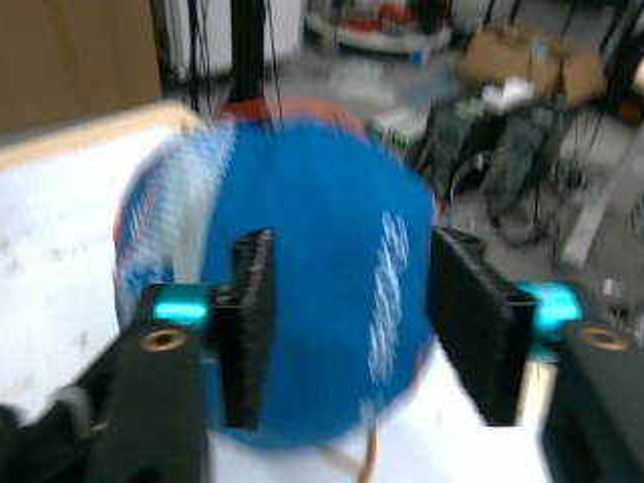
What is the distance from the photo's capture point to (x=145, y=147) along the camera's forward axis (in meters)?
0.603

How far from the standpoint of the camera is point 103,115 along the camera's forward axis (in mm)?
1885

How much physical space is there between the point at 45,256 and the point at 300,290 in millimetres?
386

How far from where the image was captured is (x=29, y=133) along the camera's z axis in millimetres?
1725

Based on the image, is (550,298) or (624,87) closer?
(550,298)

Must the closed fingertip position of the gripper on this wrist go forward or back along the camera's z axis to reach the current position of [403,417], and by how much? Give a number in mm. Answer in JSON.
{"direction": "forward", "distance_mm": 238}

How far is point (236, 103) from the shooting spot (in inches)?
58.94

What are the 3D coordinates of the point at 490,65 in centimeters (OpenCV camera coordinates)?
(87.6, -92.1, 230.4)

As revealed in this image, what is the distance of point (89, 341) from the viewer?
1.220ft

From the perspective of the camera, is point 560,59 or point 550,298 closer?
point 550,298

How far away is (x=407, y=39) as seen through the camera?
2730mm

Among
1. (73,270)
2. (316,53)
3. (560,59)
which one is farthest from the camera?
(316,53)

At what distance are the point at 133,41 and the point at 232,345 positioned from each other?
6.712 feet

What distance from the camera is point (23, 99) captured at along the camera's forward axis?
166.7 centimetres

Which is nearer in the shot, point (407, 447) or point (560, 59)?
point (407, 447)

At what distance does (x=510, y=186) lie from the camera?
5.205ft

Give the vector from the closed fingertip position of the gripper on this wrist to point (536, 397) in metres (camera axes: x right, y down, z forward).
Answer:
(0.178, 0.125, 0.264)

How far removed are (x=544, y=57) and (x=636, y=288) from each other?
1.289 metres

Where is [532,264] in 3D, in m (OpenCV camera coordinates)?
(0.685, 0.075, 1.444)

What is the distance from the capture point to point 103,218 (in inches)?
19.22

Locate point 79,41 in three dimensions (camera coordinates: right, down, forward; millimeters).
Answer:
(-944, -780, 1656)

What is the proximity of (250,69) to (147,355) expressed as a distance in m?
1.474

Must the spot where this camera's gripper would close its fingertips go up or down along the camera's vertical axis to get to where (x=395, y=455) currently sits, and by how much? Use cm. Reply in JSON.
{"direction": "down", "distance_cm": 15.3}

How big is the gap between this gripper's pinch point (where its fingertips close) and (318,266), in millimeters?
55

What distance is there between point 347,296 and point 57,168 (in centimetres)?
52.8

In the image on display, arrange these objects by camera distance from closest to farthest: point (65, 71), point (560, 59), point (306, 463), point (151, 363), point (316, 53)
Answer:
point (151, 363)
point (306, 463)
point (65, 71)
point (560, 59)
point (316, 53)

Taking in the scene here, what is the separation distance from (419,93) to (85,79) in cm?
166.6
